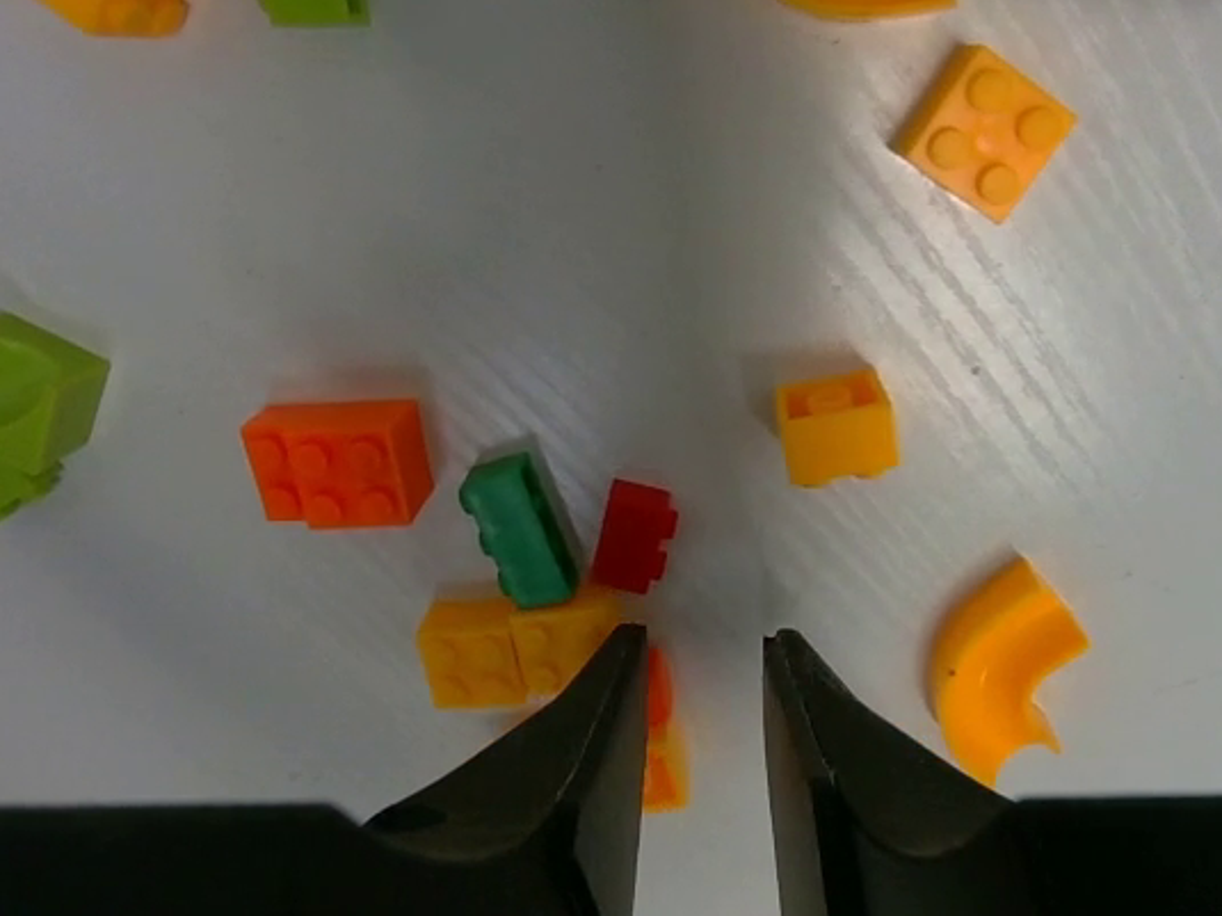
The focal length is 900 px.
Estimate the distance from the camera to the green brick at [503, 496].
A: 3 cm
B: 14 cm
C: 8 cm
D: 5 cm
=> B: 14 cm
With the gripper opened to 2.3 cm, will the green brick at [503, 496] fit between the fingers?
A: Yes
B: No
=> A: Yes
